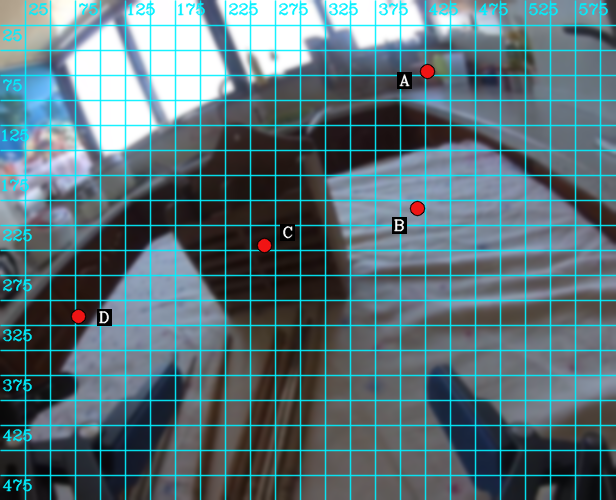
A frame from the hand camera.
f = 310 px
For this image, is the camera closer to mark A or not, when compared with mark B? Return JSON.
{"result": false}
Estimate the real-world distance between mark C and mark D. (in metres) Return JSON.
{"result_m": 1.153}
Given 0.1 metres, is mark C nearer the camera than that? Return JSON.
{"result": false}
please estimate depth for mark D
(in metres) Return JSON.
{"result_m": 0.963}
